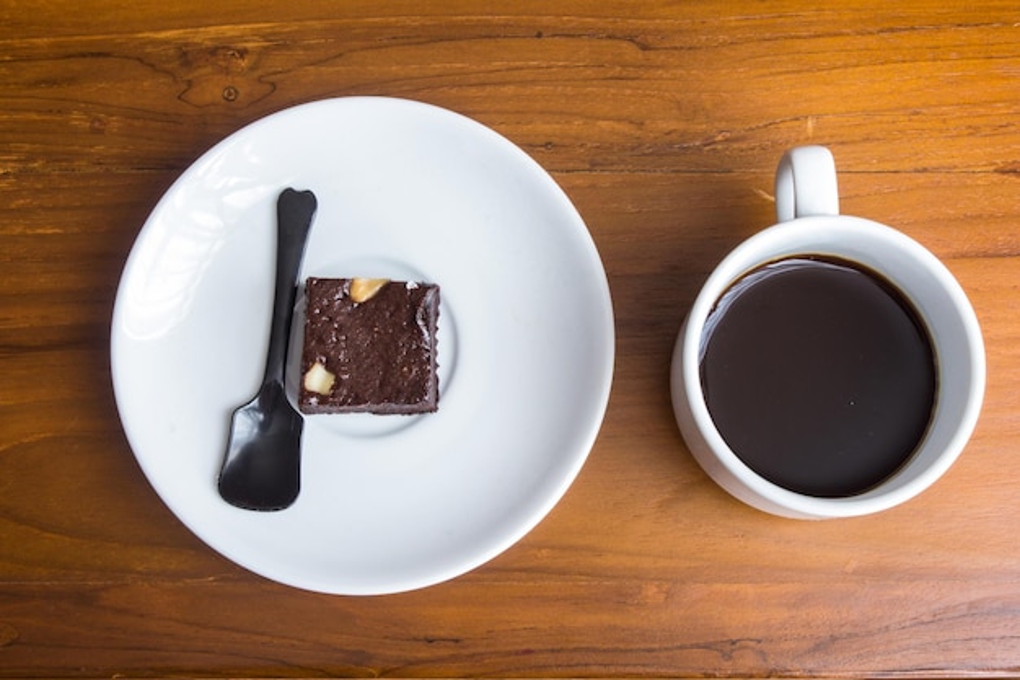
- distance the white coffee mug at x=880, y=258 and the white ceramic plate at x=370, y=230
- 15.3 cm.
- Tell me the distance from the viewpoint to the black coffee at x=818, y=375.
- 39.8 cm.
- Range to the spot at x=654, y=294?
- 43.0 cm.
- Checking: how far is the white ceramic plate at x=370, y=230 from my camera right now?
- 42.6 cm.
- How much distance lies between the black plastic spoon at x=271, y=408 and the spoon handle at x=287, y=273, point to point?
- 4.1 cm.
